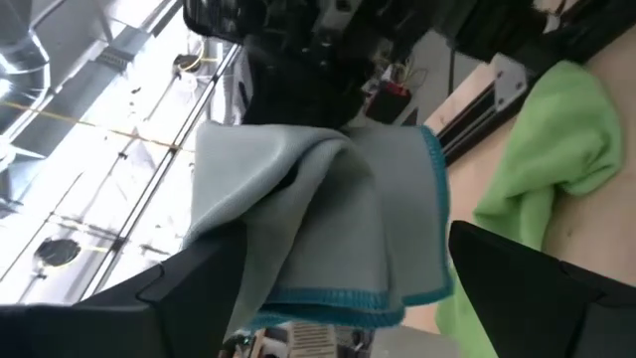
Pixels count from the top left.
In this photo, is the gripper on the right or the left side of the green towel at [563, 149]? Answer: left
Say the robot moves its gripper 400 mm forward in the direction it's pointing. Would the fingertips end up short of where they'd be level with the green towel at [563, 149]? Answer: nope
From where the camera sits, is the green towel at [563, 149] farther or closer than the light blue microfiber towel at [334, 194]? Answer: farther
